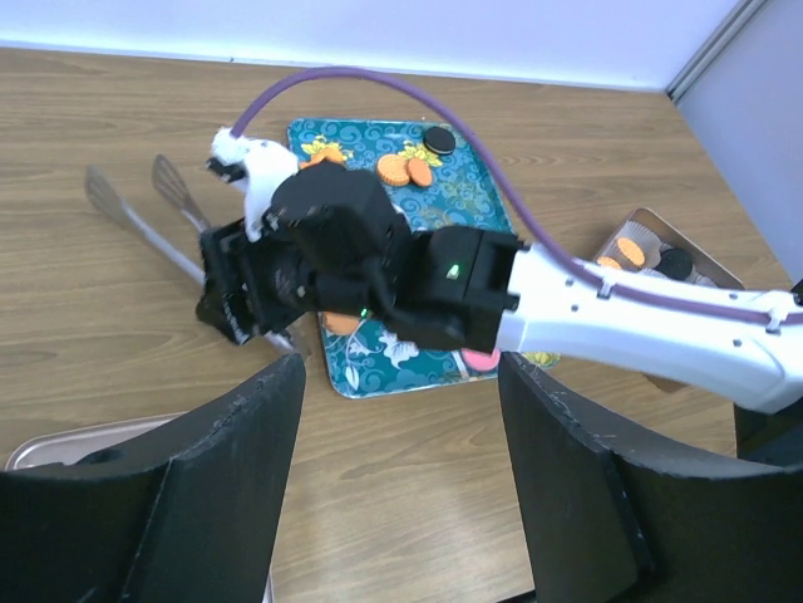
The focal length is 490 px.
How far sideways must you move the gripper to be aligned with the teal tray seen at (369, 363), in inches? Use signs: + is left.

1.4

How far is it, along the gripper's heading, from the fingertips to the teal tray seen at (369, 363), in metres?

0.192

